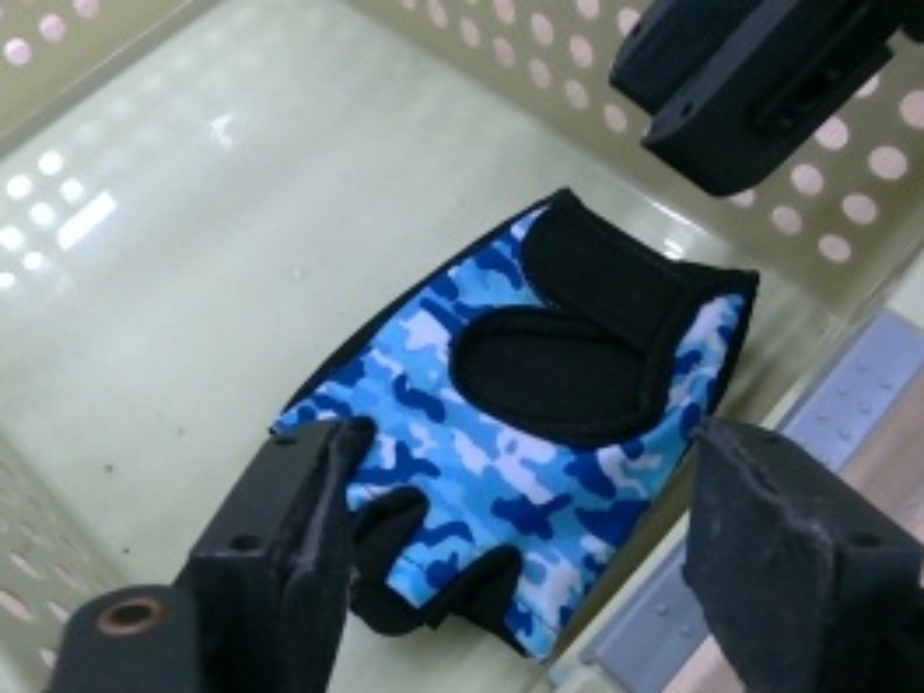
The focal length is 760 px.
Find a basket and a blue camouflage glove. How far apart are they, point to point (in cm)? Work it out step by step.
Basket: at (82, 201), depth ≈ 26.1 cm
Blue camouflage glove: at (537, 376), depth ≈ 19.3 cm
Offset in the image plane ≈ 16.4 cm
Depth offset = 26.1 − 19.3 = 6.8 cm
Distance = √(offset in the image plane² + depth offset²) = √(16.4² + 6.8²) = 17.8 cm
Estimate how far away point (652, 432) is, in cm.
18.2
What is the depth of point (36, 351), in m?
0.24
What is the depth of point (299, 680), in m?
0.08
